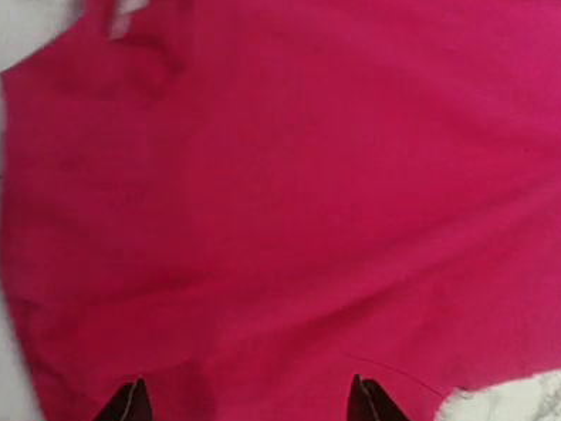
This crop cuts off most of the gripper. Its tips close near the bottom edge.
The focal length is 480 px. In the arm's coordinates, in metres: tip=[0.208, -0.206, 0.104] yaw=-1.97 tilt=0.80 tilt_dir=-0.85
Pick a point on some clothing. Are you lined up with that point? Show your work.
Clothing: at (333, 167)
Spot straight below the gripper: (161, 355)
Offset right in the image ≈ 0.080 m
Offset up in the image ≈ 0.080 m
Image right, in the arm's axes = (cos(yaw), sin(yaw)) = (cos(-1.97), sin(-1.97)) = (-0.389, -0.921)
Image up, in the arm's axes = (-sin(yaw), cos(yaw)) = (0.921, -0.389)
Move = offset right × image right + offset up × image up = 0.080 × (-0.389, -0.921) + 0.080 × (0.921, -0.389) = (0.043, -0.105) m
Goal = tip + move = (0.208, -0.206) + (0.043, -0.105) = (0.251, -0.311) m
Length of the move = √(0.043² + (-0.105)²) = 0.113 m
Lined up (within 0.02 m)? 0.113 ≥ 0.02, so no
